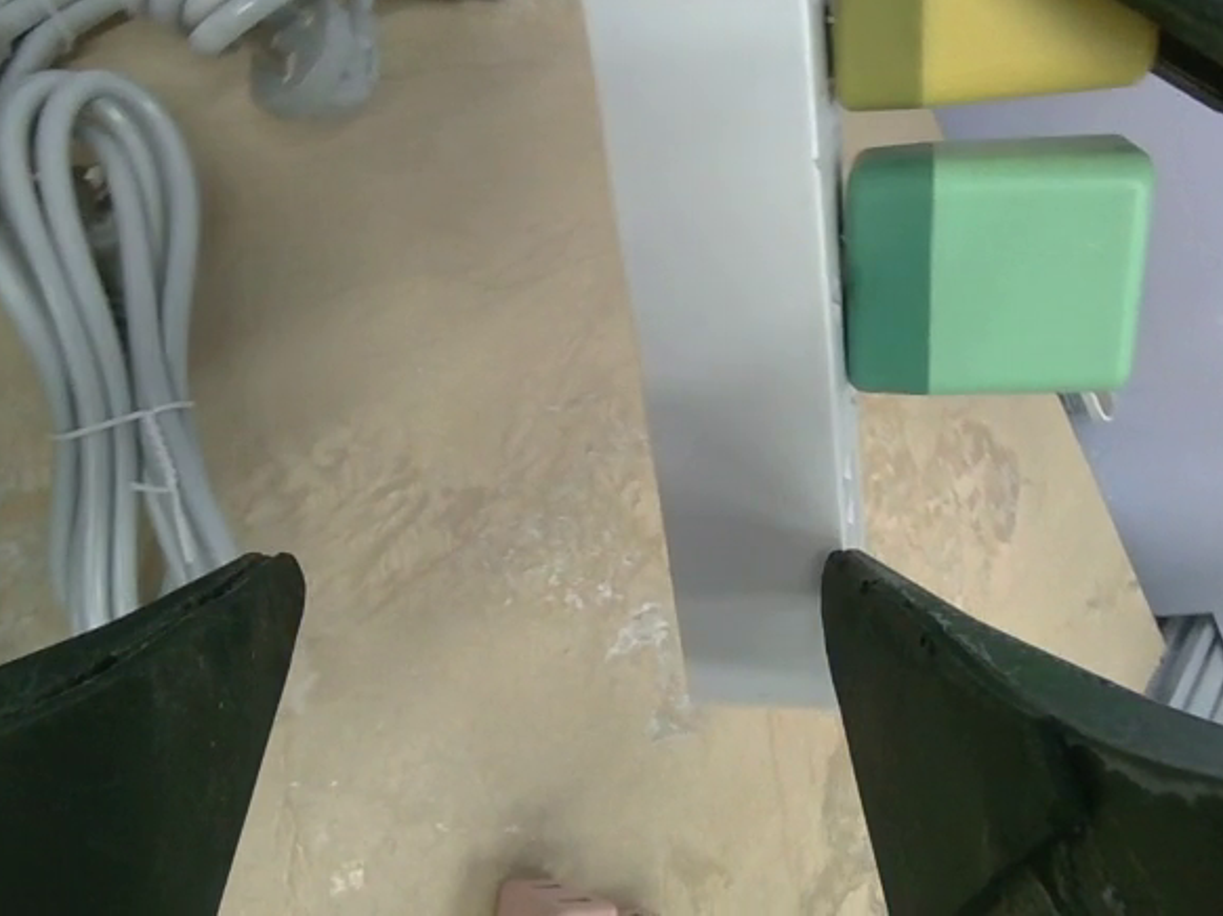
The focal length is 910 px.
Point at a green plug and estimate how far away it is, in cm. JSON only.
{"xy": [999, 265], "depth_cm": 14.1}
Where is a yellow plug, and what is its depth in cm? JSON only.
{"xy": [982, 3], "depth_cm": 12.9}
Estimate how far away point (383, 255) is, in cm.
31.9
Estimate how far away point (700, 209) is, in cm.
13.8
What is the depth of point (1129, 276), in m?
0.135
